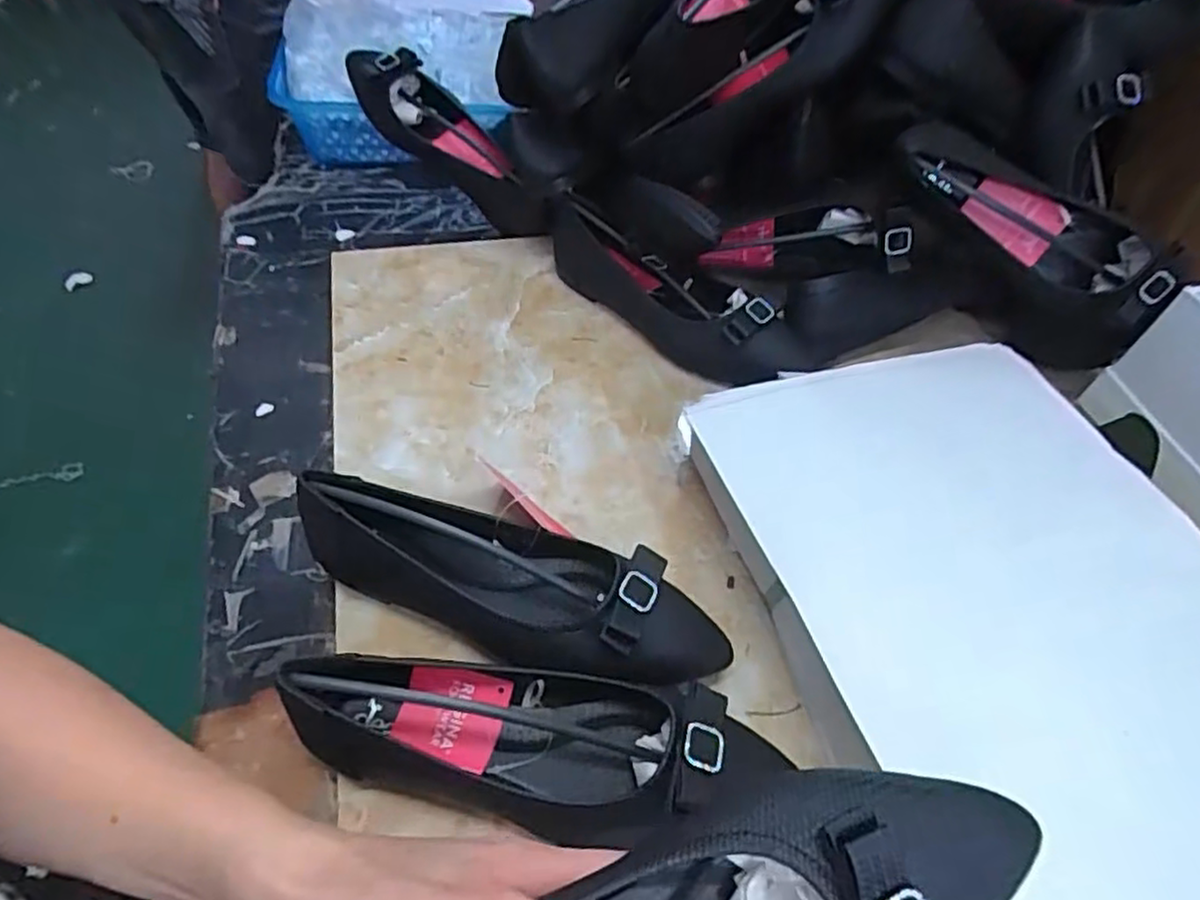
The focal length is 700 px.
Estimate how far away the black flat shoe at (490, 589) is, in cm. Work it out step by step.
Opposite edges: (306, 540), (729, 641)
True size parallel to the image plane ≈ 25.6 cm
Apparent size = √((729 - 306)² + (641 - 540)²) = 435 px
Depth = focal length · true size / apparent size = 700 · 25.6 / 435 = 41.2 cm
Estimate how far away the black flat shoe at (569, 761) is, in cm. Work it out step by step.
Opposite edges: (290, 722), (795, 765)
True size parallel to the image plane ≈ 25.8 cm
Apparent size = √((795 - 290)² + (765 - 722)²) = 507 px
Depth = focal length · true size / apparent size = 700 · 25.8 / 507 = 35.6 cm
